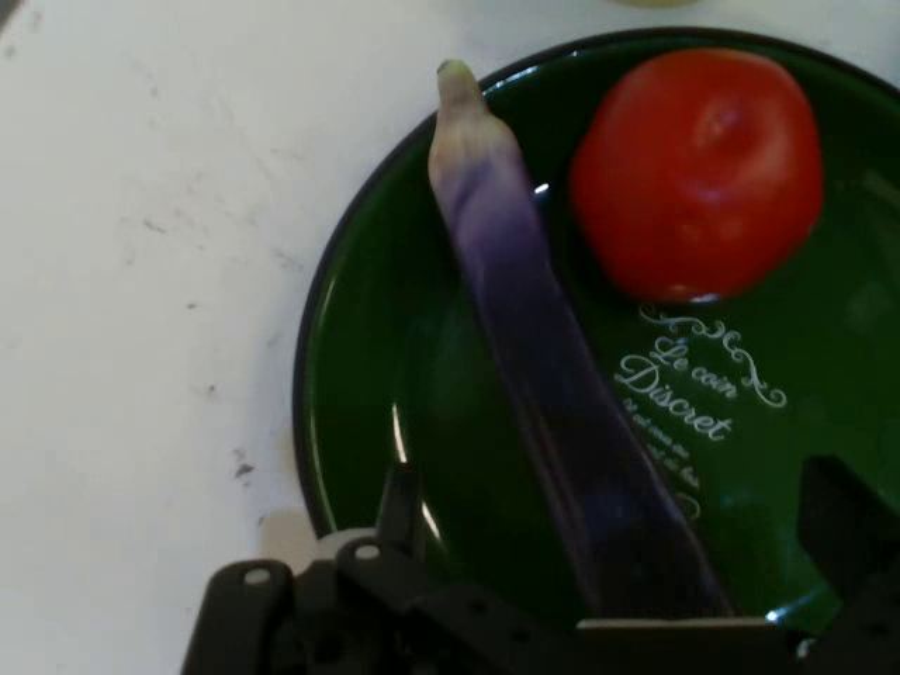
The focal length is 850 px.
**Question:** If the wrist turned the camera away from the green plate at (792, 364), would it be turning right or left?
a. right b. left
**Answer:** b

**Question:** With x growing to the right, is centre_x minus the purple eggplant at (636, 554)'s x greater than zero?
a. no b. yes
**Answer:** a

**Question:** If the robot must leave behind whichever item appears nearer the bottom of the photo, which of the red tomato at (695, 179) or the purple eggplant at (636, 554) does it take?
a. the purple eggplant b. the red tomato
**Answer:** b

